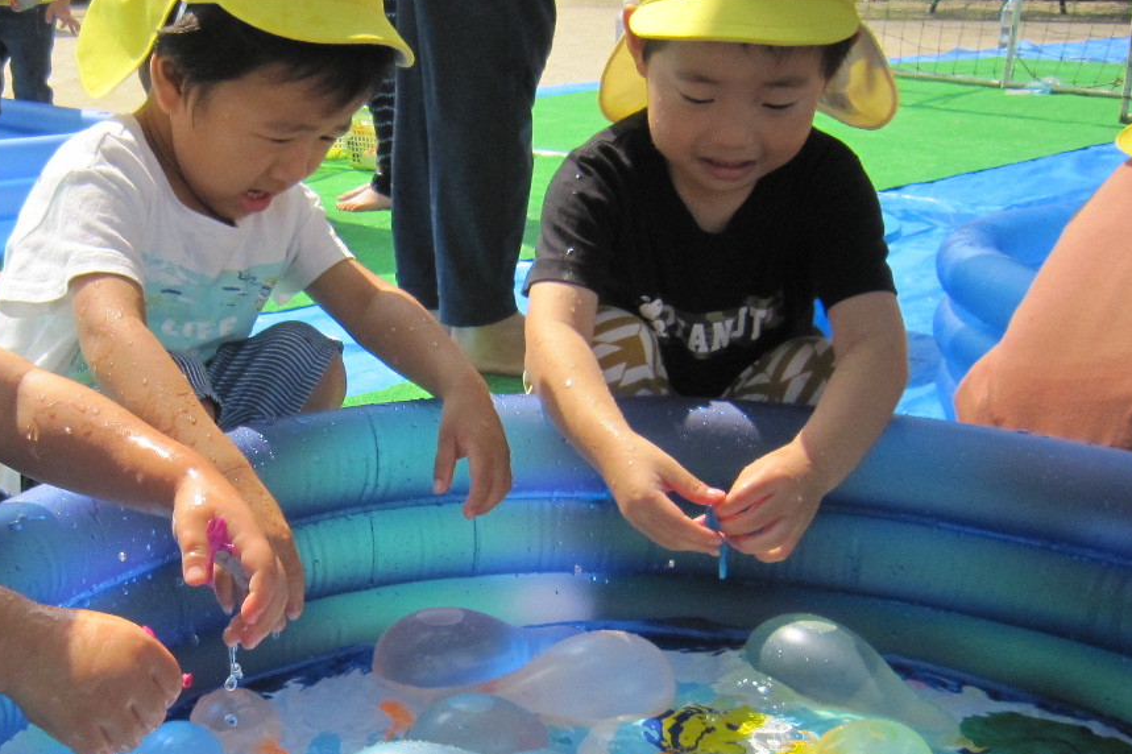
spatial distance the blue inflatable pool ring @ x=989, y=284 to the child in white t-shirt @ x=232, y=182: 83 cm
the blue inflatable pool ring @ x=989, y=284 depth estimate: 187 cm
